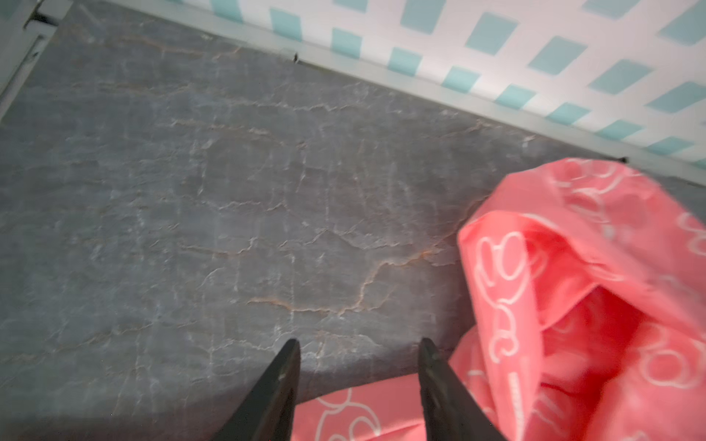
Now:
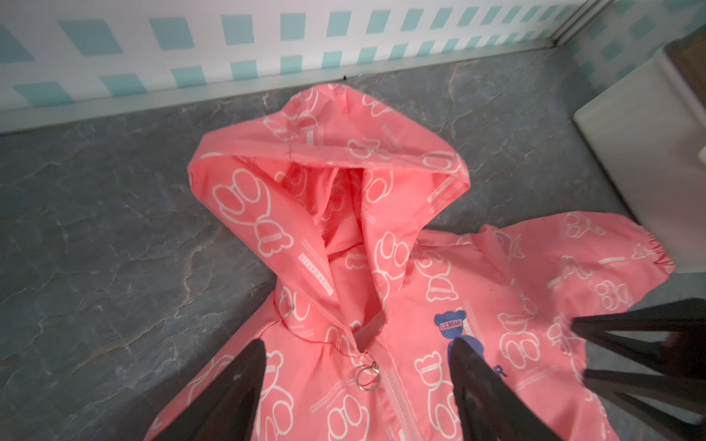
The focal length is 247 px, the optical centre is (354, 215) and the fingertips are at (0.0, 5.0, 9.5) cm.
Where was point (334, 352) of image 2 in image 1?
out of view
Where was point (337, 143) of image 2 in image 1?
[647, 266]
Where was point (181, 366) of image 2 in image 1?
[319, 370]
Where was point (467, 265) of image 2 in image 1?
out of view
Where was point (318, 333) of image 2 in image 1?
out of view
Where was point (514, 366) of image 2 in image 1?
out of view
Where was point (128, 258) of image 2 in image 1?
[333, 229]
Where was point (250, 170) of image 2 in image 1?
[524, 240]
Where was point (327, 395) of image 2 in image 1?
out of view
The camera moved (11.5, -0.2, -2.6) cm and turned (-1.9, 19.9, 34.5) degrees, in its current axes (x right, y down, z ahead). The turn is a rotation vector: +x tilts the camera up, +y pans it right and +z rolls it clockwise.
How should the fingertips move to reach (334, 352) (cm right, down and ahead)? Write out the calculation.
In image 1: out of view, so can't triangulate
Depth by eye ~ 22.0 cm
Right of the camera ~ -1.8 cm
Down from the camera ~ 11.5 cm
Offset = (right, down, depth) - fingertips = (-1.8, 11.5, 22.0) - (0.0, 5.0, 9.5) = (-1.8, 6.5, 12.5) cm
Would closing now pinch that exact spot? no
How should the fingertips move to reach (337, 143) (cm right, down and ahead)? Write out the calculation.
In image 1: (647, 266)
Lens distortion: small
Corrected for the turn = (647, 266) rotated by (1.9, -19.9, -34.5) degrees = (482, 137)
Parallax in x = 482 - 337 = 145 px
Pixels from centre = 482 - 354 = 128 px
Depth = (focal length * move right - pixels from centre * move ahead) / parallax = (247 * 11.5 - 128 * (-2.6)) / 145 = (2840.5 - (-332.8)) / 145 = 3173.3 / 145 = 21.9 cm
Right of the camera ~ -1.6 cm
Down from the camera ~ -6.0 cm
Offset = (right, down, depth) - fingertips = (-1.6, -6.0, 21.9) - (0.0, 5.0, 9.5) = (-1.6, -11.0, 12.4) cm
Would closing now pinch that exact spot? no
